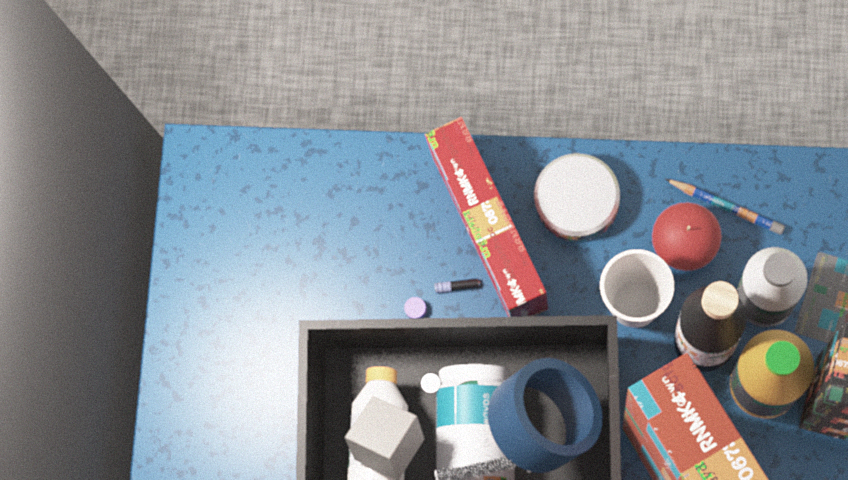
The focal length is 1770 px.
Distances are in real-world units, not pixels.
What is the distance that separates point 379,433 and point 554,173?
333 mm

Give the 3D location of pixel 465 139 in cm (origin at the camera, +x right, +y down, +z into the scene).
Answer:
(4.1, -9.8, 172.6)

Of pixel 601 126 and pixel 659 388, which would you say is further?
pixel 601 126

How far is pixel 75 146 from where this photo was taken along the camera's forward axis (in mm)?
1638

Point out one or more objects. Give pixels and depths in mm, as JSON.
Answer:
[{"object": "pencil", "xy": [729, 206], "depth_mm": 1771}]

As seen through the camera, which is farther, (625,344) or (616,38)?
(616,38)

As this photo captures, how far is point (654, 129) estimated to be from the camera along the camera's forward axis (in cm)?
275.3

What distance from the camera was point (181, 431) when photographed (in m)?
1.782

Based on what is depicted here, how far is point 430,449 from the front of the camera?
5.747 ft

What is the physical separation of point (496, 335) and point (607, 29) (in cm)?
119.2

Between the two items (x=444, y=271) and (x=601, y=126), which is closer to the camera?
(x=444, y=271)

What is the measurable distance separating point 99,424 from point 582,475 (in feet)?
1.577

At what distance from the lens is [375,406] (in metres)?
1.636

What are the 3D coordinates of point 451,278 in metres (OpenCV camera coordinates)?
(0.028, 0.039, 1.791)

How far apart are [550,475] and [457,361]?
0.480 feet

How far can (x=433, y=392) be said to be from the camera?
69.45 inches

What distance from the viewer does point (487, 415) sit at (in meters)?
1.681

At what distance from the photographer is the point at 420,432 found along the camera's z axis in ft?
5.410
